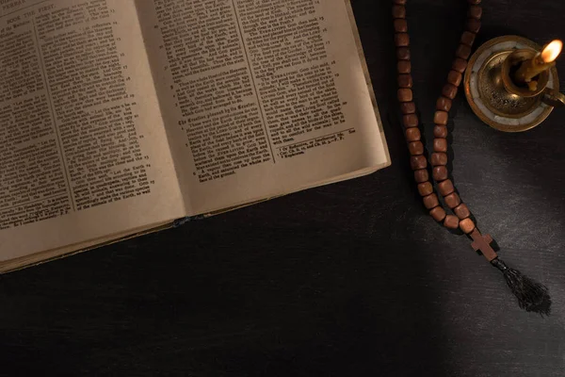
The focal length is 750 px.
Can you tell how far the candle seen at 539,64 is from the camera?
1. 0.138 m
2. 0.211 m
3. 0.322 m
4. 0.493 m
4. 0.493 m
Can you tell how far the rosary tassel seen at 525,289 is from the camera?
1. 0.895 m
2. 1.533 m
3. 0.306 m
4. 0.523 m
4. 0.523 m
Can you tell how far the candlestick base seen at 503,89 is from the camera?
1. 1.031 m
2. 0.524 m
2. 0.524 m
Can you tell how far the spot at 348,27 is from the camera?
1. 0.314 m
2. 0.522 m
2. 0.522 m
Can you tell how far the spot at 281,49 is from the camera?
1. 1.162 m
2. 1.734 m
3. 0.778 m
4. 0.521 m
4. 0.521 m
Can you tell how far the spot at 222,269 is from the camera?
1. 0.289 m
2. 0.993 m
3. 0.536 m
3. 0.536 m
